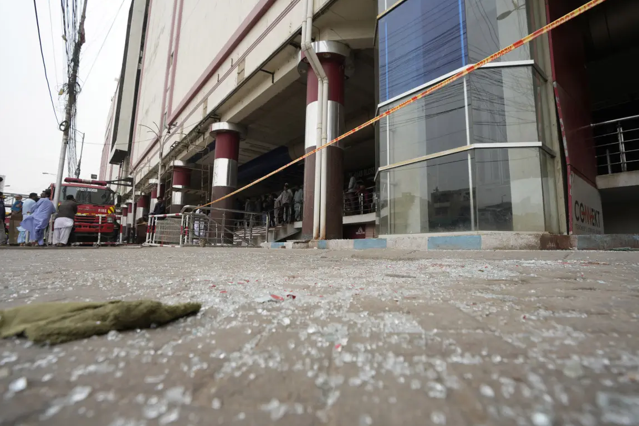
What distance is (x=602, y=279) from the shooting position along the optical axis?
1574 millimetres

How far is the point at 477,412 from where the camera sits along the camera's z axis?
17.2 inches

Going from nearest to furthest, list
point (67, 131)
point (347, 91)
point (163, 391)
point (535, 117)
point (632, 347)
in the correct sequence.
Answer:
point (163, 391), point (632, 347), point (535, 117), point (347, 91), point (67, 131)

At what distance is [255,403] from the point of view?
47 centimetres

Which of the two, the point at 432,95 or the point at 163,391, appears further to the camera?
the point at 432,95

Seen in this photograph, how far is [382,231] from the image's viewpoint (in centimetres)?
538

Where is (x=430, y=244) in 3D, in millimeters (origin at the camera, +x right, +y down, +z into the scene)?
(1548, 442, 4381)

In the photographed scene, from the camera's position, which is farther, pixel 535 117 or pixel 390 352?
pixel 535 117

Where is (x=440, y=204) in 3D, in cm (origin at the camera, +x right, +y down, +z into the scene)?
(177, -13, 456)

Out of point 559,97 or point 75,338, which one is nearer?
point 75,338

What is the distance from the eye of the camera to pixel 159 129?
15.9 metres

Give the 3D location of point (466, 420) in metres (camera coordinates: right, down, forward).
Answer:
(0.20, 0.28, 0.42)

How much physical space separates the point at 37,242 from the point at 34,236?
0.60 ft

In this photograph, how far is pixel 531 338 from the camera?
73cm

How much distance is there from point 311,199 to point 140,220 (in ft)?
52.2

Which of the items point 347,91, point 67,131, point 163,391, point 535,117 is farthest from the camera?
point 67,131

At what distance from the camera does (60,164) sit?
1039cm

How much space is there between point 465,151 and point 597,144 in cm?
506

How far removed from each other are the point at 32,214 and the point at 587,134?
40.7 ft

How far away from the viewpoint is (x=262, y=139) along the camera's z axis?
41.7ft

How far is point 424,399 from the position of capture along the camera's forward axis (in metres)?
0.48

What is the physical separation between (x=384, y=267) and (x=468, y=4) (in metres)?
4.65

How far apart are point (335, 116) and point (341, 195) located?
1.71 m
